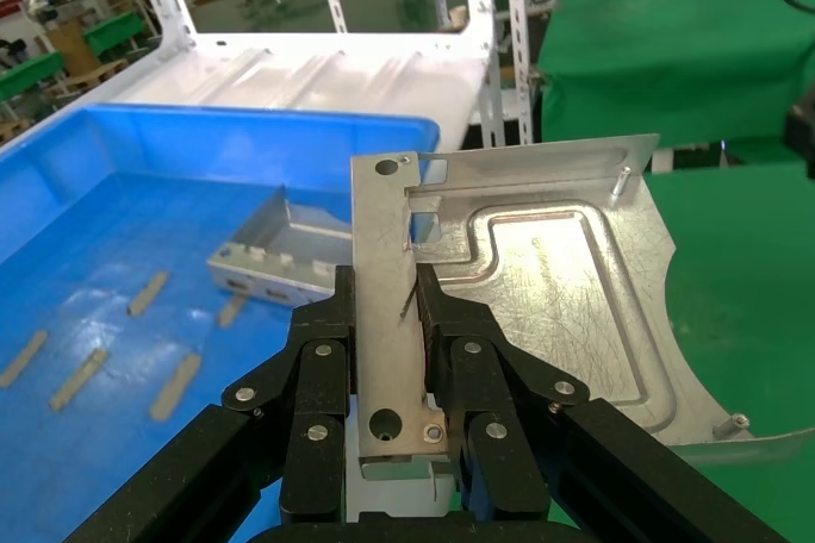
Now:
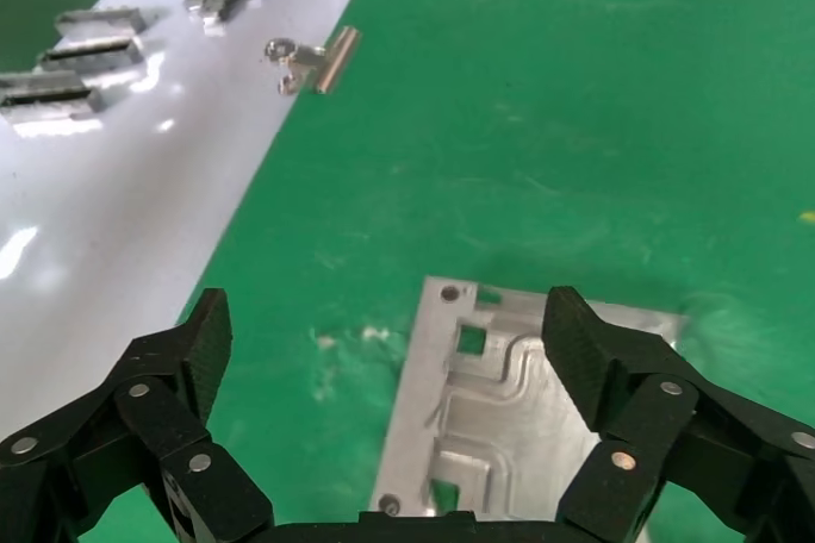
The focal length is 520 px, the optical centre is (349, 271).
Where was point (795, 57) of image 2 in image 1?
out of view
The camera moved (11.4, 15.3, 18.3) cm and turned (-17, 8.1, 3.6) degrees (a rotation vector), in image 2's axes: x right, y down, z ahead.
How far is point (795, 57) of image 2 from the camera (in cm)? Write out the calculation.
Same point in image 1: out of view, so can't triangulate
Depth by eye ≈ 31.6 cm
